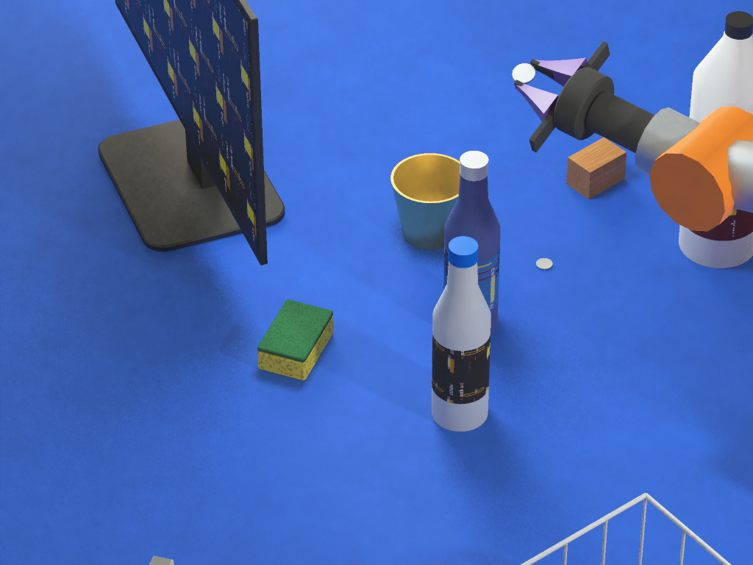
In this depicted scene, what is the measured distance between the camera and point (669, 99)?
3.360 metres

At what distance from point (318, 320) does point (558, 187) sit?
15.20 inches

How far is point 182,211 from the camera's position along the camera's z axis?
10.456 feet

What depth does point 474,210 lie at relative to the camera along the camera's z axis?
292.6cm

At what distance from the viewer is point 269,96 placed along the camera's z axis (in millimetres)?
3367

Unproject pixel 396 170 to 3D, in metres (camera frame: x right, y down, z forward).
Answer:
(0.023, -0.127, 3.135)

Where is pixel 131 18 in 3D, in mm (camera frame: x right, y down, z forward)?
(-291, -314, 3300)

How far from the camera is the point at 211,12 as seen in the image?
115.37 inches

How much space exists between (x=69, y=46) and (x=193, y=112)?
15.02 inches

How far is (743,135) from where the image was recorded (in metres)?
2.669

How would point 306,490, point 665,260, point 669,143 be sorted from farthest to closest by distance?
point 665,260 > point 306,490 > point 669,143

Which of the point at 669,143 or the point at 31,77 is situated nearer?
the point at 669,143

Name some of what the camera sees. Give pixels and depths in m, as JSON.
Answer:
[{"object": "sponge", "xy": [295, 339], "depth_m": 2.987}, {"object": "bottle", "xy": [461, 343], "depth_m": 2.844}]

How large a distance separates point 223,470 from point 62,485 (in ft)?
0.545

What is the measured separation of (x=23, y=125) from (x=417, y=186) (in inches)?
19.71

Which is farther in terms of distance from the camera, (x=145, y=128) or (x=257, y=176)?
(x=145, y=128)

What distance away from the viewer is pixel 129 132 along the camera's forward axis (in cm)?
329.8

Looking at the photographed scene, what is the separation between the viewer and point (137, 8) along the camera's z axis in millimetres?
3261
